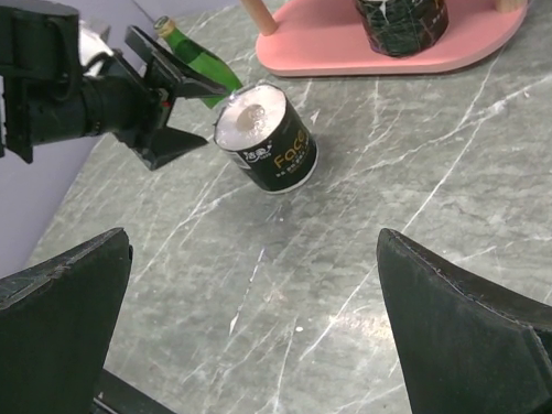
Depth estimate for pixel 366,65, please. 570 mm or so.
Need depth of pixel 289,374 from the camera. Estimated at 458 mm.
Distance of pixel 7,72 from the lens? That's 322 mm.
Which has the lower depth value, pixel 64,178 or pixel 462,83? Pixel 462,83 sits closer.
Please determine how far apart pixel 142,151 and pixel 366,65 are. Around 315 mm, point to point.
